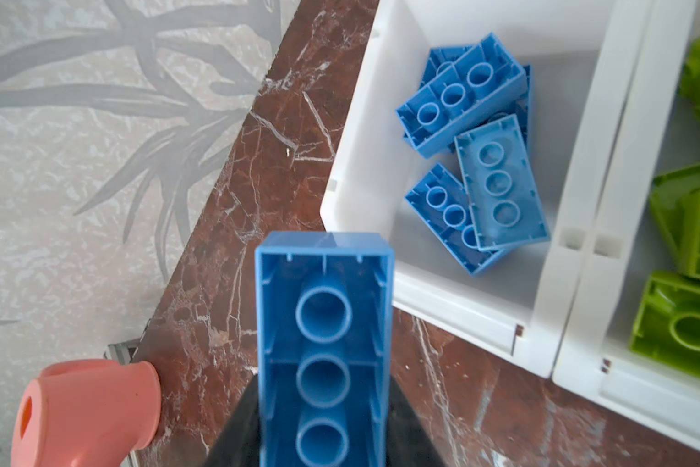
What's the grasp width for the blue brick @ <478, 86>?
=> about 3.7 cm
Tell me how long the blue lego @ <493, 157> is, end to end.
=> about 6.4 cm
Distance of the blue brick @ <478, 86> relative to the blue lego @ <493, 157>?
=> about 3.7 cm
